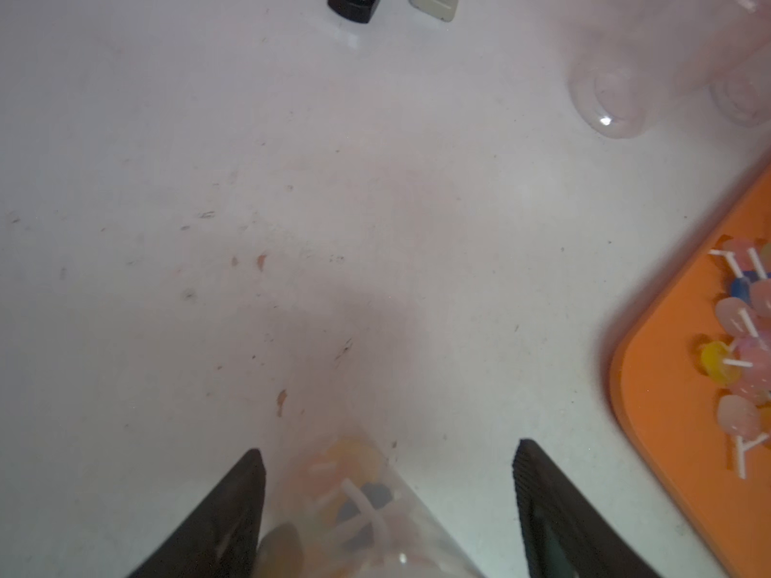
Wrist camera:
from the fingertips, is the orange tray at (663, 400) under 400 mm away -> Yes.
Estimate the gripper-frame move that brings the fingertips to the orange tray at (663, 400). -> Right 161 mm; down 49 mm; forward 72 mm.
